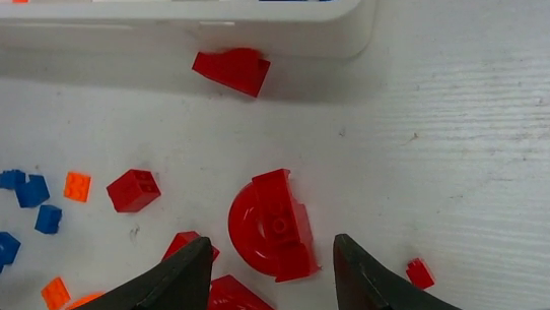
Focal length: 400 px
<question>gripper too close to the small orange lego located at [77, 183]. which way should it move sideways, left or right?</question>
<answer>right</answer>
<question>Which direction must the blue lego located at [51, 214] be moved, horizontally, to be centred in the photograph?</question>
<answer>right</answer>
